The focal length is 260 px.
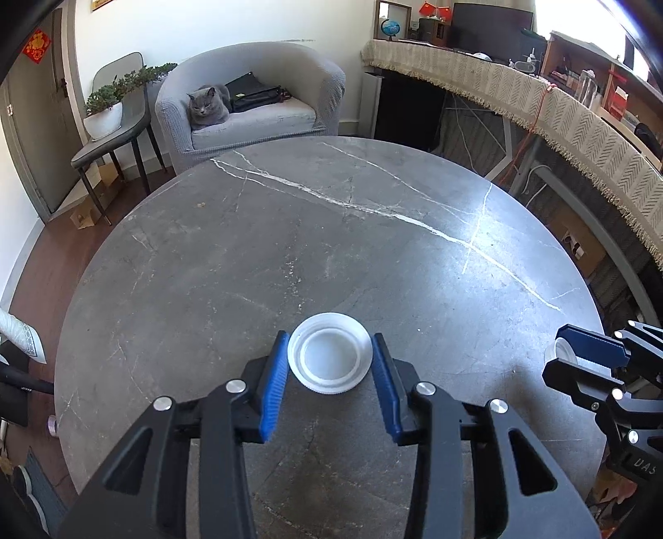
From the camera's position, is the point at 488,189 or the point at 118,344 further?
the point at 488,189

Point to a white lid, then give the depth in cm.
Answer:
[330,360], 12.0 cm

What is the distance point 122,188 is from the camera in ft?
3.73

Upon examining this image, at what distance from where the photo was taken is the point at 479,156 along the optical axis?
3.744ft

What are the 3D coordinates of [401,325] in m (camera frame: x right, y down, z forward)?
(0.041, 0.029, 0.140)

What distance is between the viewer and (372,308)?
14.6 cm

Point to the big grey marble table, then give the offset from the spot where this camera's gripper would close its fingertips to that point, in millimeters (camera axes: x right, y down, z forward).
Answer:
(257, 257), offset (-48, -46, 36)

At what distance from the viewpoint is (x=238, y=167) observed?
24.0cm

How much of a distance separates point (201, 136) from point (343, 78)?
0.56 metres

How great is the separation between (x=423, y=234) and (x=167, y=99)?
898 mm

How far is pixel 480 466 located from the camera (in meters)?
0.05

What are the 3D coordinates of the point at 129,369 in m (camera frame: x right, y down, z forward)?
(-0.119, 0.057, 0.110)

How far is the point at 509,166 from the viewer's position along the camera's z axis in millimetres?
825

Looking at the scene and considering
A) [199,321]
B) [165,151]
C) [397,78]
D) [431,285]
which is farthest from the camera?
[165,151]

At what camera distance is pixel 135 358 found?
0.376ft

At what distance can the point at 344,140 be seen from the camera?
0.29m

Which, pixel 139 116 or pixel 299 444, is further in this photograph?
pixel 139 116

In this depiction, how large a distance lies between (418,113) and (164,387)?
1.64m

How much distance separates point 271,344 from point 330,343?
3.2cm
